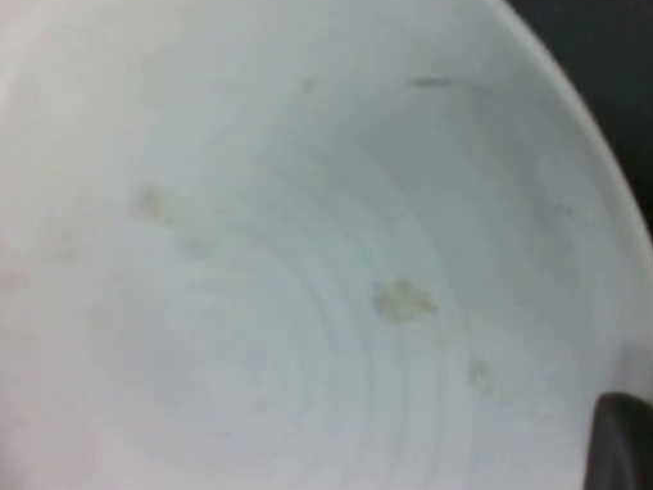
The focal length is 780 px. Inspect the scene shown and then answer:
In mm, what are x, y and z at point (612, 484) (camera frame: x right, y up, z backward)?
(38, -32, -104)

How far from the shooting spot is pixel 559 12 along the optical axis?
0.205m

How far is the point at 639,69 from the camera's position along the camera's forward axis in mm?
197

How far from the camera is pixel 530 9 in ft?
0.685

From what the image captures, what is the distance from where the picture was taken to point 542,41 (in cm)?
20.7

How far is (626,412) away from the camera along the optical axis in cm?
10.6

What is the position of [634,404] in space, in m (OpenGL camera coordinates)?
(0.043, -0.022, -0.108)

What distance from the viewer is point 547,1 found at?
8.16 inches

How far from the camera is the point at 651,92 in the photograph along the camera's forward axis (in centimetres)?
19.5

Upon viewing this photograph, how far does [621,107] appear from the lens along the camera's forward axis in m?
0.198

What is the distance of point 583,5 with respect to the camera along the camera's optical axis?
0.203m

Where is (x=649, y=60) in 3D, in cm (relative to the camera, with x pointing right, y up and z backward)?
(8.1, 4.6, -19.6)
